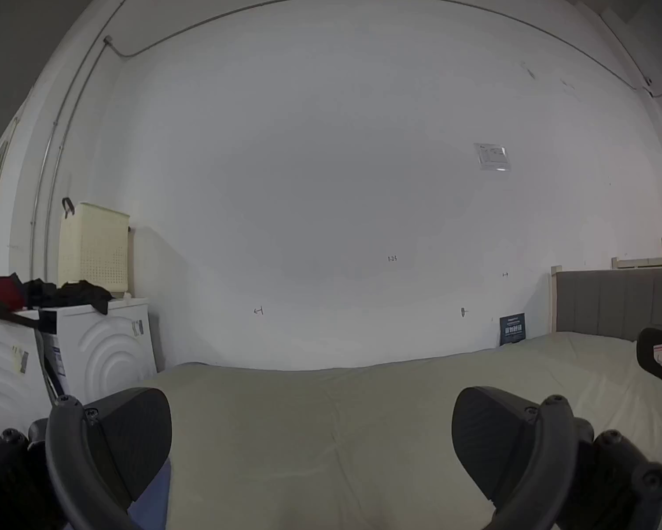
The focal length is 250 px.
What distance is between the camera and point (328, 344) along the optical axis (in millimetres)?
1109

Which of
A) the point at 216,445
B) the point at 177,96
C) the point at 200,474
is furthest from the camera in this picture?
the point at 177,96

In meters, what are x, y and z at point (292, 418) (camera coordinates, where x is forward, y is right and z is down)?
(0.604, -0.101, 0.427)

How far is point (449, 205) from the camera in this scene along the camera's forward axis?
44.29 inches

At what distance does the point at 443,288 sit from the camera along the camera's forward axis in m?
1.104

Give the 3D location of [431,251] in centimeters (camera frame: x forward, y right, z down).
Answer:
(111.7, 47.0, -6.4)

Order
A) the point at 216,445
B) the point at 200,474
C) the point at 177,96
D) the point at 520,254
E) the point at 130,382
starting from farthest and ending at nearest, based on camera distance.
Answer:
the point at 177,96 > the point at 520,254 > the point at 130,382 > the point at 216,445 > the point at 200,474

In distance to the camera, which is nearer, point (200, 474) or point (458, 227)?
point (200, 474)

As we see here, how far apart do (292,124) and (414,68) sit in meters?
0.861

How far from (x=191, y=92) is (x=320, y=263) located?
57.14 inches

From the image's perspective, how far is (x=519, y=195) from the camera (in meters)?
1.109

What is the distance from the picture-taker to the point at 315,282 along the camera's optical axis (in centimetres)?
113.1

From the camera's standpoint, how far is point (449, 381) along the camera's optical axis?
0.741 m

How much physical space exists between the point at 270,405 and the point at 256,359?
0.473m

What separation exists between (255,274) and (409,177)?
0.881 meters

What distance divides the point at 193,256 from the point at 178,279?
15.9 cm

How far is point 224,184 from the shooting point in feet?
3.883

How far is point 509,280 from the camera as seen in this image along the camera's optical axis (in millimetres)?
1088

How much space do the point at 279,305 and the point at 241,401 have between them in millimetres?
504

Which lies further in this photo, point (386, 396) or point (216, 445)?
point (386, 396)

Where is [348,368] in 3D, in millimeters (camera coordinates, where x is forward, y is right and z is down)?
(1010, 81, 444)

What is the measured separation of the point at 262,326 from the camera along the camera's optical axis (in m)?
1.131

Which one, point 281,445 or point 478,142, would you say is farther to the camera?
point 478,142
